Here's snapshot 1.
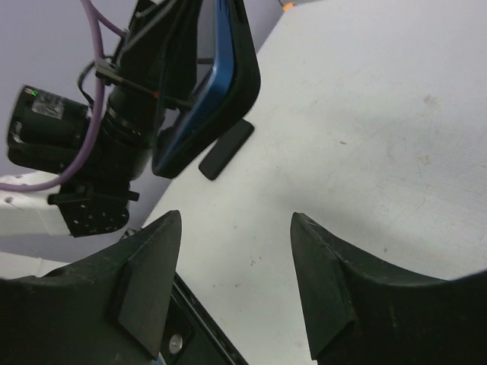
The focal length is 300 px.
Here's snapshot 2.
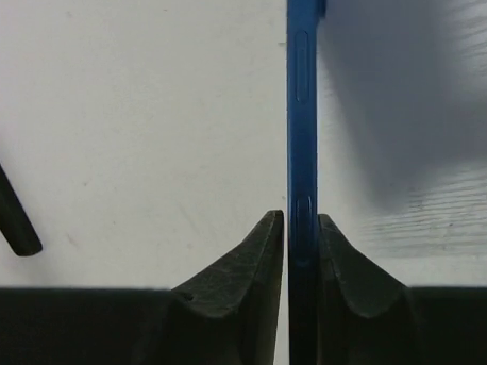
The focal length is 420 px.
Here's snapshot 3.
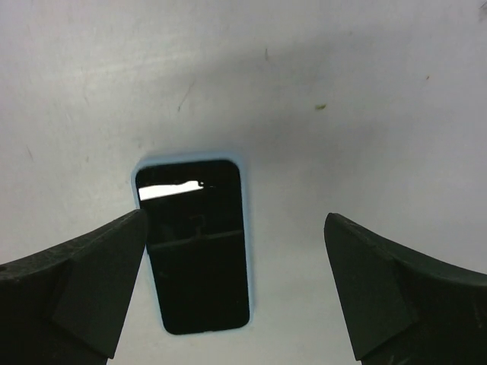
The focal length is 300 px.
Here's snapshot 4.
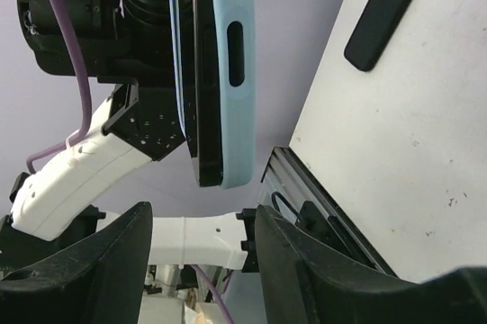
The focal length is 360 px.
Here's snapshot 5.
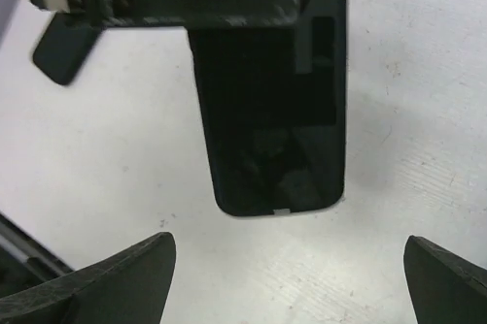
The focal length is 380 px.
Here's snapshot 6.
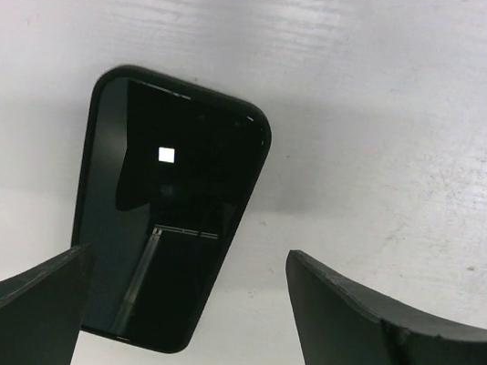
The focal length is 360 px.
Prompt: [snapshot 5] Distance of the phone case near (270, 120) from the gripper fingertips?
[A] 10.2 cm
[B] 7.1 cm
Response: [B]

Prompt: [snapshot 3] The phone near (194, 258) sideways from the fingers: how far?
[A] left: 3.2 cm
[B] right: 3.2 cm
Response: [A]

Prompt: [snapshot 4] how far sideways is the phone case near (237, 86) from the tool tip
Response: Right: 1.1 cm

